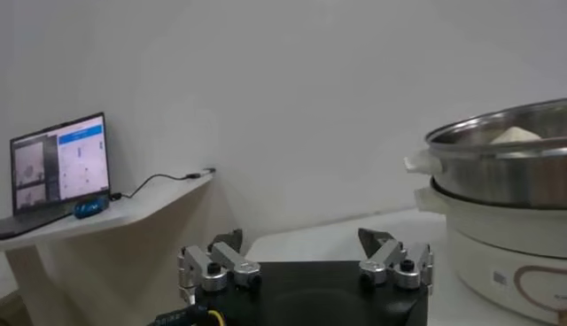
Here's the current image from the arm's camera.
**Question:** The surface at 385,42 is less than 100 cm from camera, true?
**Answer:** yes

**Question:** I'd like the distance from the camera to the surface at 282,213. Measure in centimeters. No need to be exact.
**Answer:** Roughly 82 cm from the viewpoint.

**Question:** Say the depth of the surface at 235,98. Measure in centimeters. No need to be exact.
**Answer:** Around 77 cm.

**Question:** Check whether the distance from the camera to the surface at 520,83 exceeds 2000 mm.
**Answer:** no

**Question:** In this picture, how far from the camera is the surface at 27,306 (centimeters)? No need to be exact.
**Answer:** Close to 86 cm.

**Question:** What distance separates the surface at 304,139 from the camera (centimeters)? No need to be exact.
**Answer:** Maybe 76 cm.

